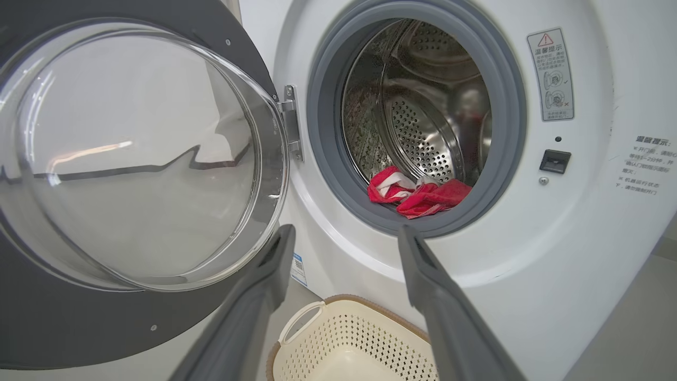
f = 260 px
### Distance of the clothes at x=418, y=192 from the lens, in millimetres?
500

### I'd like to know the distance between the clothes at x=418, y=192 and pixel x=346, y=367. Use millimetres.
409

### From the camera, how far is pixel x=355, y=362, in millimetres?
575

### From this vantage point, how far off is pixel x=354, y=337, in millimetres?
586

